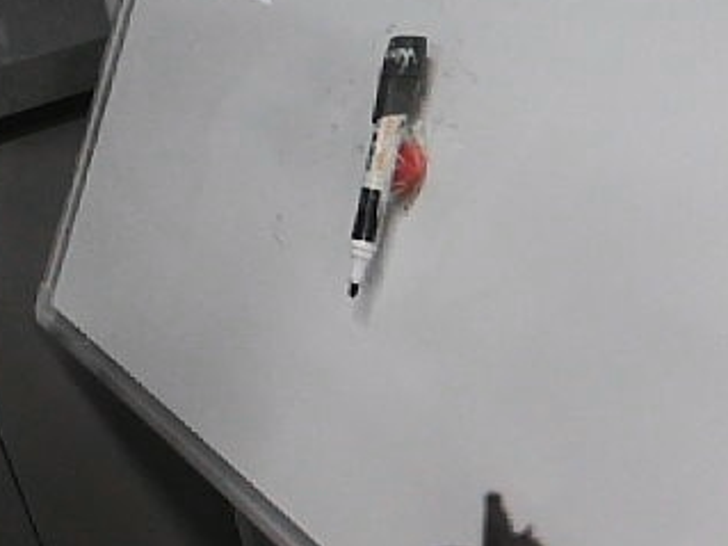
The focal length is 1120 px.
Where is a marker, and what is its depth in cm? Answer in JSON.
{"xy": [402, 69], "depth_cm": 58.8}
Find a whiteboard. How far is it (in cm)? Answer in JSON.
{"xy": [697, 17], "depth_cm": 48.7}
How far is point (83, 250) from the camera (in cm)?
88.3
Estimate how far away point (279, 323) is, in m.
0.688
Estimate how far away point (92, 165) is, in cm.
88.3
